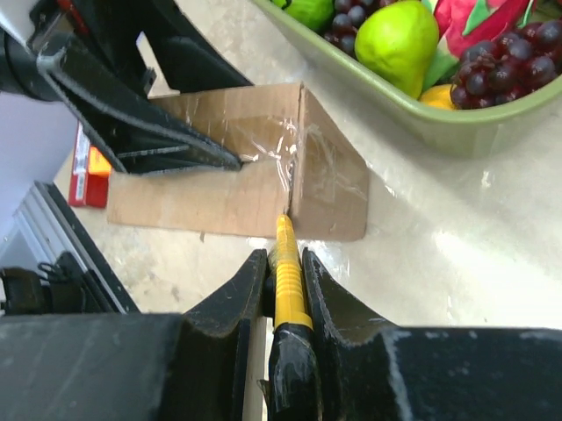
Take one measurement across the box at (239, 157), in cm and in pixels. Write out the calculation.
True size: about 10.1 cm
Endpoints: (236, 234), (243, 87)
Size in pixels = sqrt((243 - 236)^2 + (234 - 87)^2) = 147 px
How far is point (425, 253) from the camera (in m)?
0.378
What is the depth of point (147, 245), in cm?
56.1
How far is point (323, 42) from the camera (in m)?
0.283
